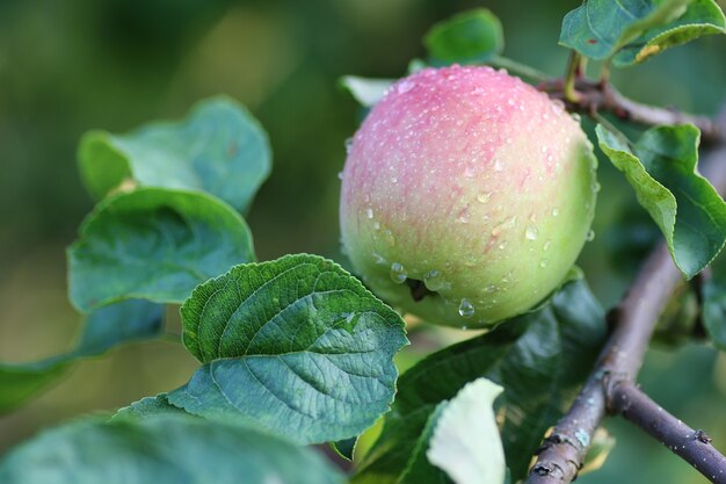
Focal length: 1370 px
Question: Which is closest to the camera between the apple at 465,195 and the leaf stem at 518,69?
Answer: Should be the apple.

Question: Which is farther from the spot the photo was taken from, the spot at pixel 441,238 or the spot at pixel 673,312?
Answer: The spot at pixel 673,312.

Question: From the viewpoint of this shot, is the green leaf at 291,349 under 30 in away? Answer yes or no.
Answer: Yes

Question: Which of the spot at pixel 189,160 and the spot at pixel 429,370 is at the front, depth-wise?
Answer: The closer one is the spot at pixel 429,370.

Question: How far from the apple at 465,195 is the green leaf at 291,349?
Answer: Around 2.3 in.

